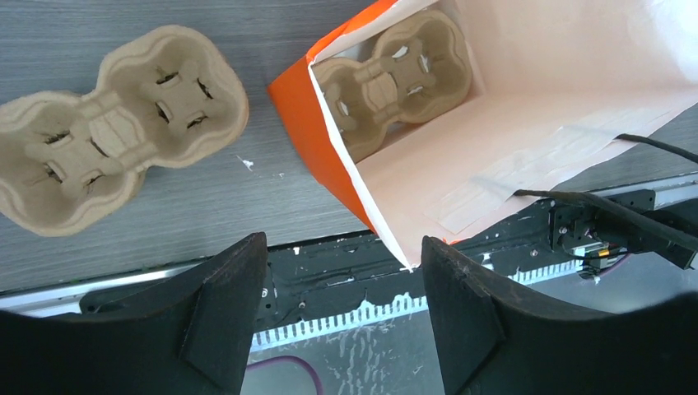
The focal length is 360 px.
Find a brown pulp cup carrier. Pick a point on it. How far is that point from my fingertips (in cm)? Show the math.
Where the fingertips would meet: at (342, 242), depth: about 14.9 cm
Brown pulp cup carrier: at (408, 84), depth: about 42.7 cm
Forward = object depth - fingertip depth = 42.7 - 14.9 = 27.8 cm
Right of the fingertips: about 7.4 cm
Down from the fingertips: about -15.7 cm
Straight-line distance = sqrt(forward^2 + right^2 + down^2) = sqrt(27.8^2 + 7.4^2 + (-15.7)^2) = 32.8 cm
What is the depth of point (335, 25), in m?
0.389
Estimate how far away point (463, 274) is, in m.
0.097
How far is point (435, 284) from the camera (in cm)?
12.6
